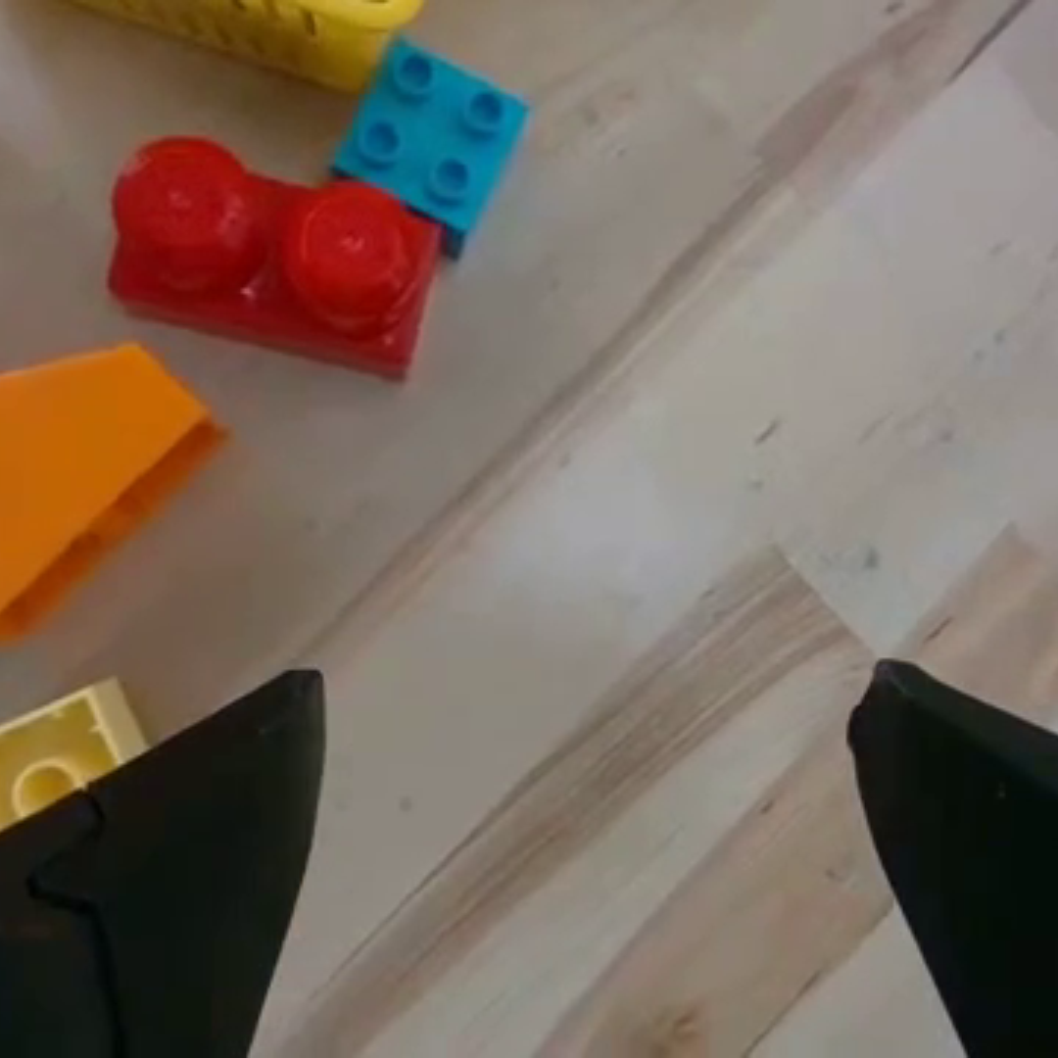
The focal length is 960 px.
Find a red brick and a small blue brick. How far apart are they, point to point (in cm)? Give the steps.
Red brick: pixel (274, 251), depth ~ 18.3 cm
Small blue brick: pixel (430, 133), depth ~ 19.7 cm
Offset across the image ~ 4.1 cm
Depth offset = 19.7 - 18.3 = 1.4 cm
Distance = sqrt(offset across the image**2 + depth offset**2) = sqrt(4.1**2 + 1.4**2) = 4.3 cm
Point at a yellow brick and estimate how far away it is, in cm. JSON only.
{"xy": [36, 756], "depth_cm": 18.2}
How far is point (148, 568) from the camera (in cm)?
20.7
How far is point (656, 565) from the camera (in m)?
0.222
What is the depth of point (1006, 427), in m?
0.234
